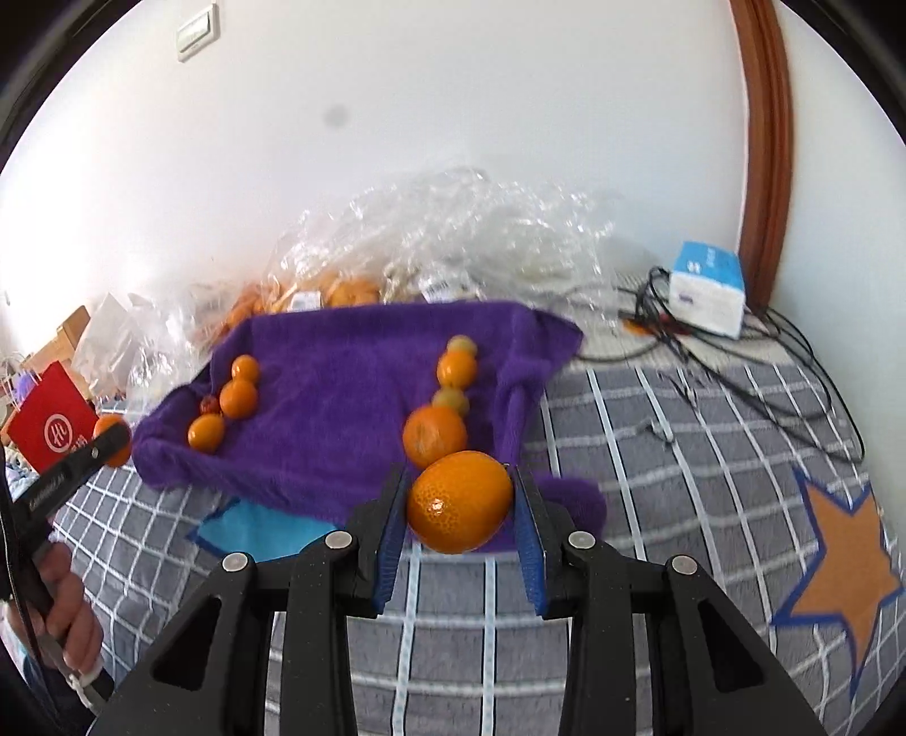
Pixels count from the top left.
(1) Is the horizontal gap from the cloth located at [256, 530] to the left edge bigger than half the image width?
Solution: no
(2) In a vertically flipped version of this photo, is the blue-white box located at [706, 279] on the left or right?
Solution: right
